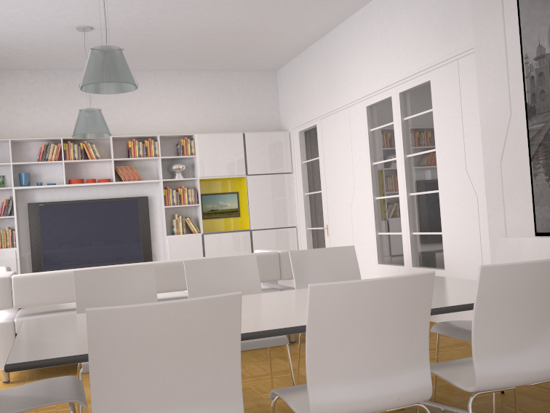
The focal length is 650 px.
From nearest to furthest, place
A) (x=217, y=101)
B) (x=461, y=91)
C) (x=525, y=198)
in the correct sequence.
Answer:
(x=525, y=198) → (x=461, y=91) → (x=217, y=101)

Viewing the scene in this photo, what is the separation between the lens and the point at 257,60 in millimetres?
9585

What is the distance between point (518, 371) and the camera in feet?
7.87

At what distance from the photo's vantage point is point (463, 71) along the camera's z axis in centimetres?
575

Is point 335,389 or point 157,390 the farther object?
point 335,389

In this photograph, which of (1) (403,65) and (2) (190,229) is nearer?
(1) (403,65)

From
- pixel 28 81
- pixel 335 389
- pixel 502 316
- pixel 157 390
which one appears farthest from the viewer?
pixel 28 81

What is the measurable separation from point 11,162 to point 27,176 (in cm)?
28

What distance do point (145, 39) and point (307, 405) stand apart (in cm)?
662

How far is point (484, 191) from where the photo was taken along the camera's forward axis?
18.3ft

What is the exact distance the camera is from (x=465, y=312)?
594cm

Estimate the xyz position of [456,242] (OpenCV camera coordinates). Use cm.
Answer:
(169, 33, 602)

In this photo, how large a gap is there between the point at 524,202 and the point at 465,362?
97.7 inches

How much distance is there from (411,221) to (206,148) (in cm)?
379

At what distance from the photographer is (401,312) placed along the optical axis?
87.2 inches

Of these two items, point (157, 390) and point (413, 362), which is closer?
point (157, 390)

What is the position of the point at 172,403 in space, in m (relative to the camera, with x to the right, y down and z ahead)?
(-0.32, 0.61, 1.99)

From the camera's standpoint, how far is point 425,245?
661 cm

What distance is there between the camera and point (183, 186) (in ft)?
31.1

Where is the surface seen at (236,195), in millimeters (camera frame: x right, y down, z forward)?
(-590, -168, 9950)

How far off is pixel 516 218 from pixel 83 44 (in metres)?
5.69

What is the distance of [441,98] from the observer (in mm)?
6095

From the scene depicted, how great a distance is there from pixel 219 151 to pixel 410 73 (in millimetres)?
3786
